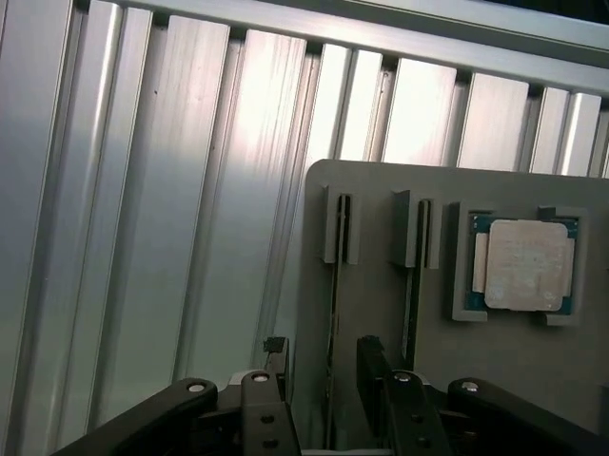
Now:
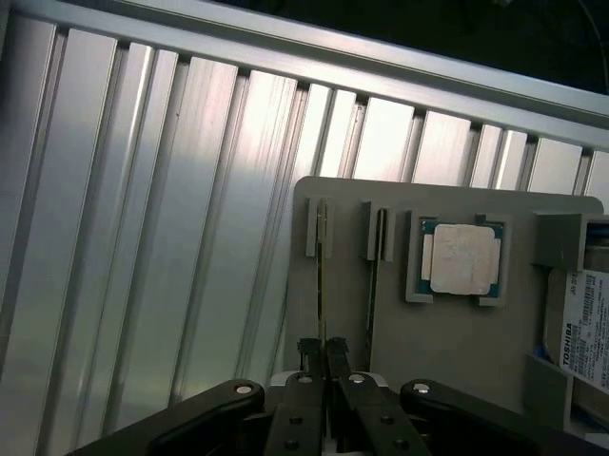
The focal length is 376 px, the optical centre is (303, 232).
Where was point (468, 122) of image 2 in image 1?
[525, 85]
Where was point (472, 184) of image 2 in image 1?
[533, 167]
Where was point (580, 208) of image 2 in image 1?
out of view
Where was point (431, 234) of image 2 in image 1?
[485, 232]
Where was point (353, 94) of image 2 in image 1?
[379, 55]
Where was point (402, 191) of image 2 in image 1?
[447, 178]
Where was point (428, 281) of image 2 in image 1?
[482, 294]
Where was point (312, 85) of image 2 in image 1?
[326, 46]
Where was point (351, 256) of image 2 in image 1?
[382, 264]
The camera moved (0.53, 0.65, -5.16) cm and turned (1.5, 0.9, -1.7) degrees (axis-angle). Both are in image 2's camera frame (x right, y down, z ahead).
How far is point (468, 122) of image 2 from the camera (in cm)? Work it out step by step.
Same point in image 1: (525, 85)
Lens distortion: small
Without the rotation = (525, 85) rotated by (-1.5, -0.9, 1.7) degrees = (519, 104)
Disparity in x = 519 − 468 = 51 px
Pixels from centre = 519 − 303 = 216 px
Depth = (focal length × move right − pixels from centre × move ahead) ÷ disparity = (376 × 0.53 − 216 × (-5.16)) ÷ 51 = (199.28 − (-1114.56)) ÷ 51 = 1313.84 ÷ 51 = 25.8 cm
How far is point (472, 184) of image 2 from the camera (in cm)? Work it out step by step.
Same point in image 1: (533, 167)
Lens distortion: small
Without the rotation = (533, 167) rotated by (-1.5, -0.9, 1.7) degrees = (526, 184)
Disparity in x = 526 − 472 = 54 px
Pixels from centre = 526 − 303 = 223 px
Depth = (focal length × move right − pixels from centre × move ahead) ÷ disparity = (376 × 0.53 − 223 × (-5.16)) ÷ 54 = (199.28 − (-1150.68)) ÷ 54 = 1349.96 ÷ 54 = 25.0 cm
